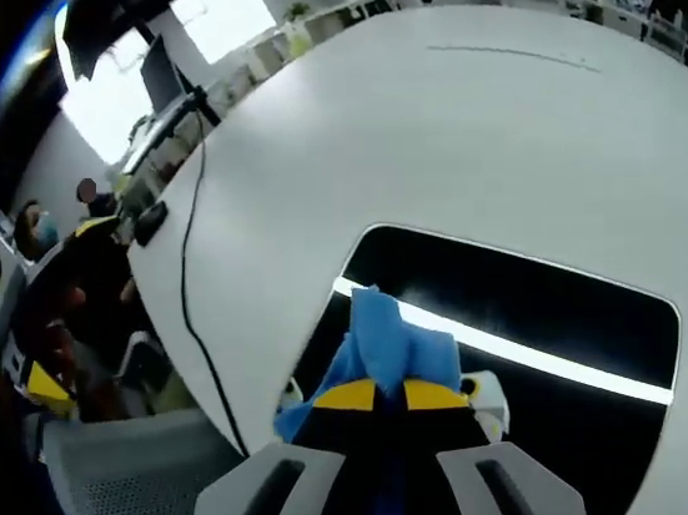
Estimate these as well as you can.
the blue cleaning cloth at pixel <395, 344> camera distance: 10.6 cm
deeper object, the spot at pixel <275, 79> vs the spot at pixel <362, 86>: the spot at pixel <275, 79>
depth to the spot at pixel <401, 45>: 38.2 cm
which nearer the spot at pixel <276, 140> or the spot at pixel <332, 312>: the spot at pixel <332, 312>
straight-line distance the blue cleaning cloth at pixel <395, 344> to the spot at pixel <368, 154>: 18.1 cm
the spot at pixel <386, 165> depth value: 21.2 cm
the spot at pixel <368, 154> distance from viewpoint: 22.9 cm
